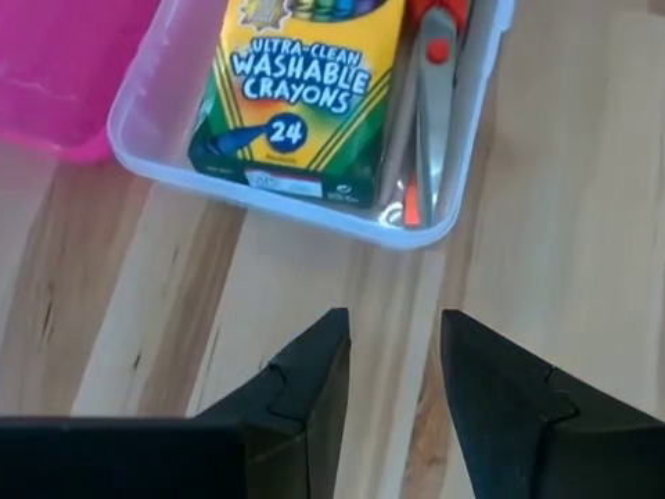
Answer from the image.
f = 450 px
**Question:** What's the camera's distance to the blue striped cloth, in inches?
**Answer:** can't see any blue striped cloth

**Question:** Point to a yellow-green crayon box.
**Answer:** (x=299, y=96)

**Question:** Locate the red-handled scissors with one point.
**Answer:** (x=432, y=103)

